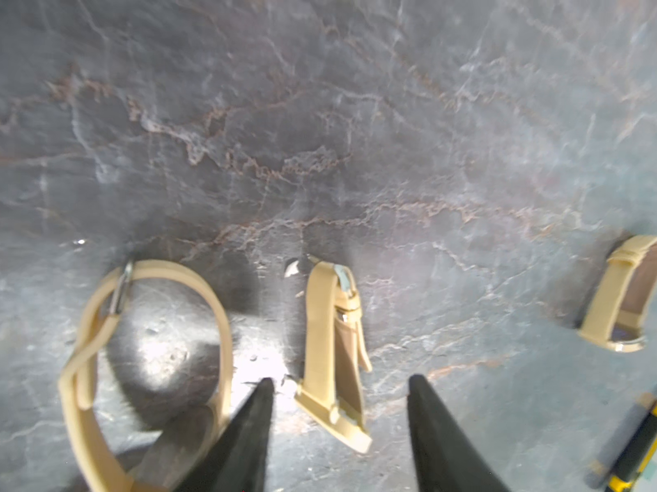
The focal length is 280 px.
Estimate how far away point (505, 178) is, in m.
0.147
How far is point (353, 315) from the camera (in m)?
0.112
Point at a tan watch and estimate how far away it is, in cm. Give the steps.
Location: (605, 330)
Edge pixels: (609, 349), (638, 236)
Size in the image = √((638 − 609)² + (349 − 236)²) = 117 px
Actual size ≈ 8.5 cm
Distance = focal length × actual size / size in the image = 280 × 8.5 / 117 = 20.3 cm
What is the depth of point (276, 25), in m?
0.089
